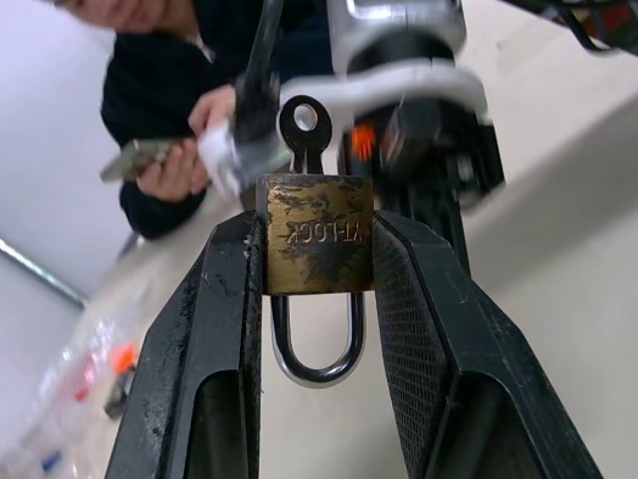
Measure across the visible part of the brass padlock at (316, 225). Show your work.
Actual size ≈ 2.4 cm
Opposite edges: (314, 174), (319, 293)
Size in pixels = sqrt((319 - 314)^2 + (293 - 174)^2) = 119 px
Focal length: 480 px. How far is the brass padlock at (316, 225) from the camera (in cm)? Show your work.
Depth = focal length * actual size / size in pixels = 480 * 2.4 / 119 = 9.7 cm
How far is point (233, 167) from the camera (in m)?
0.190
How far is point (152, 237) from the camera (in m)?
0.861
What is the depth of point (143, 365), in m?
0.062
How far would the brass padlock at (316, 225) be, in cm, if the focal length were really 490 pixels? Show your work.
Depth = focal length * actual size / size in pixels = 490 * 2.4 / 119 = 9.9 cm
